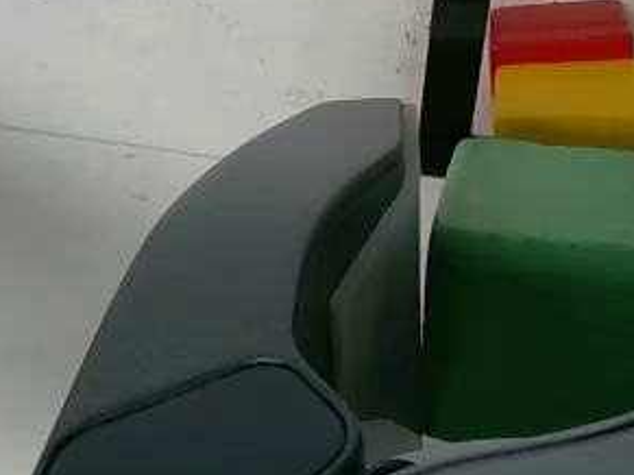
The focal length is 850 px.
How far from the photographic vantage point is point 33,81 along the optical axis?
312mm

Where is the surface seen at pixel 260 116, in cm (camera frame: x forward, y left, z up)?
(30.2, 1.9, 4.3)

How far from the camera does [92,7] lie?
29.4 cm

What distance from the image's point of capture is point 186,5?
28.7cm

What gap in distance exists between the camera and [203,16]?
0.944 feet

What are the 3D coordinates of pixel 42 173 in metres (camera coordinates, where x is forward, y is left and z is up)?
(0.330, 0.103, 0.024)

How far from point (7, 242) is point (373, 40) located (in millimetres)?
171

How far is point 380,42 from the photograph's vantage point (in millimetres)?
281

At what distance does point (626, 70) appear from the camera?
0.718 ft

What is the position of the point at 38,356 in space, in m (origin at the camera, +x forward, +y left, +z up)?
(0.377, 0.119, -0.051)

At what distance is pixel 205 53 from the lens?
0.29m

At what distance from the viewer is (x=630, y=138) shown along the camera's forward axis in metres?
0.19

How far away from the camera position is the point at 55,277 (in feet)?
1.16

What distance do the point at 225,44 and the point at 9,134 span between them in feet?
0.30
